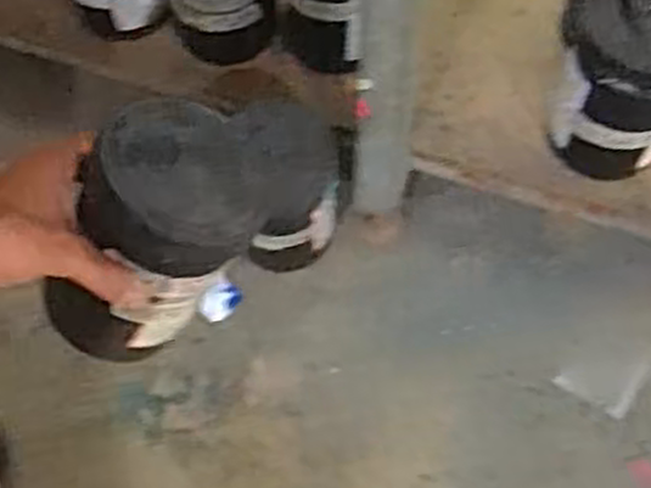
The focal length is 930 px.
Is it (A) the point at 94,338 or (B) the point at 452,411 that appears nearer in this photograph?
(A) the point at 94,338

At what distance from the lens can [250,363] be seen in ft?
3.01

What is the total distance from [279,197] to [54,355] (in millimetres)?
296

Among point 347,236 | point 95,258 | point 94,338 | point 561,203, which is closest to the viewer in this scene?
point 95,258

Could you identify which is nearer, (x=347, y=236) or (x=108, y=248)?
(x=108, y=248)

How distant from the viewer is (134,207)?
52.7 cm

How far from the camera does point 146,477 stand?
0.87 metres

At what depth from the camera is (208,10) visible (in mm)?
833

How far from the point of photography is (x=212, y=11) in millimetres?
834

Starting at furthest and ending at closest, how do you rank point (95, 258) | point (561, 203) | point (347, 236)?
point (347, 236), point (561, 203), point (95, 258)

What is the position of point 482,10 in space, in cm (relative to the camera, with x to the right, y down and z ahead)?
(15.6, -23.5, 94.5)

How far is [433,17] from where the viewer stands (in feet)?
2.95

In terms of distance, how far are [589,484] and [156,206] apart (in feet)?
1.73

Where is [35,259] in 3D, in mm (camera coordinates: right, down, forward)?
(-165, 9, 515)

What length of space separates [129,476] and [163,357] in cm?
12.0

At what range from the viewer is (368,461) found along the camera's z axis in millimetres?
877

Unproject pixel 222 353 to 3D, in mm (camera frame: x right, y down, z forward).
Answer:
(-104, 109, 921)

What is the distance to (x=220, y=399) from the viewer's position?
0.90 meters

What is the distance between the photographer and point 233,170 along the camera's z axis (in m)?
0.57

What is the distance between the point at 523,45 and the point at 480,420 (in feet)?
1.18

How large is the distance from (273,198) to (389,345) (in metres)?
0.20

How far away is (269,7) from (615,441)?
50.5 centimetres

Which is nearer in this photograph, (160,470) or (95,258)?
(95,258)
